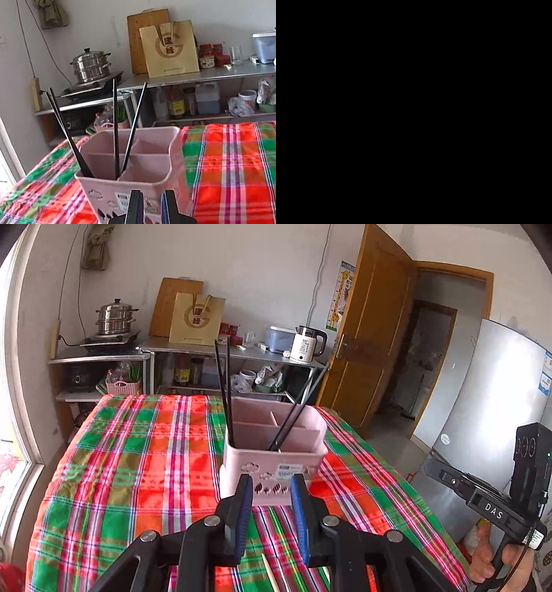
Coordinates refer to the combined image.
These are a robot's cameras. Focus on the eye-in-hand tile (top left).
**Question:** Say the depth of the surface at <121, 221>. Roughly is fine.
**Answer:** 0.1 meters

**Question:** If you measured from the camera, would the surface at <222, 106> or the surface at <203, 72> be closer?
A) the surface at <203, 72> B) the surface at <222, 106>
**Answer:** A

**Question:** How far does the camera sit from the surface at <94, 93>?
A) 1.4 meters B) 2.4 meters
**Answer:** A

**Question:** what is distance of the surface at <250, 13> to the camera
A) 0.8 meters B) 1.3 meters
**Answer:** B

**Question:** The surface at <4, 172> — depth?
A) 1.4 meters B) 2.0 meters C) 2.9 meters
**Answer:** A

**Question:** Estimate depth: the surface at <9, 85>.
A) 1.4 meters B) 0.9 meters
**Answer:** A

